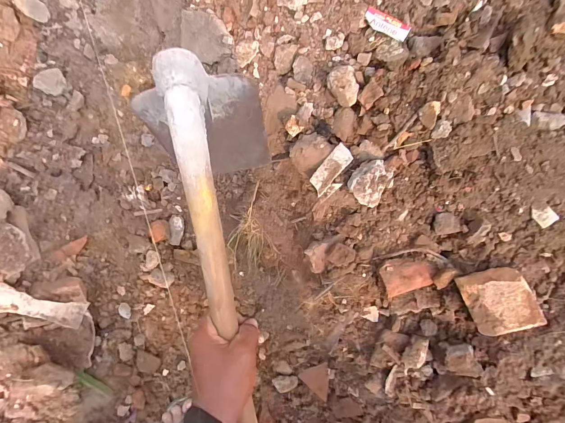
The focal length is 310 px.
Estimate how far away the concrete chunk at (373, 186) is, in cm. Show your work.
Endpoints: (358, 202), (392, 169)
Physical span ≈ 9.5 cm
Span in the image = sqrt((392 - 358)^2 + (202 - 169)^2) = 47 px
Distance from the camera = focal length * physical span / span in the image = 310 * 9.5 / 47 = 62.7 cm
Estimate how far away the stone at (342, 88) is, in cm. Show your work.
Endpoints: (342, 65), (342, 107)
Physical span ≈ 8.2 cm
Span in the image = 107 - 65 = 42 px
Distance from the camera = focal length * physical span / span in the image = 310 * 8.2 / 42 = 60.5 cm
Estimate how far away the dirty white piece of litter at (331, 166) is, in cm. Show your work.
Endpoints: (348, 149), (313, 187)
Physical span ≈ 10.2 cm
Span in the image = sqrt((348 - 313)^2 + (187 - 149)^2) = 52 px
Distance from the camera = focal length * physical span / span in the image = 310 * 10.2 / 52 = 60.8 cm
